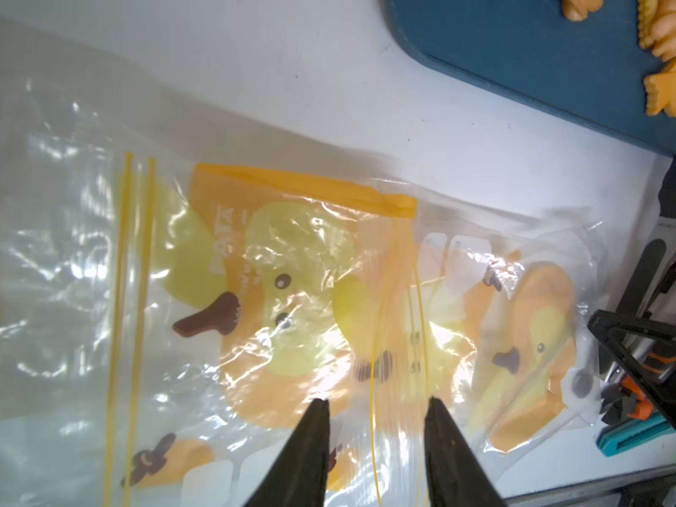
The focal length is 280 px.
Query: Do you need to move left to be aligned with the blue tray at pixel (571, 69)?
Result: no
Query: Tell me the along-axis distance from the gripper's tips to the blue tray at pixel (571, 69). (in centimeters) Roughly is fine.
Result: approx. 17 centimeters
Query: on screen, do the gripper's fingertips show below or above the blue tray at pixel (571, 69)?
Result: below
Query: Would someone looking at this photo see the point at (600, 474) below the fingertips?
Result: yes
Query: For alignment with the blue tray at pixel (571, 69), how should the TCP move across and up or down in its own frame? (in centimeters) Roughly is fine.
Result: 13 centimeters right; 11 centimeters up
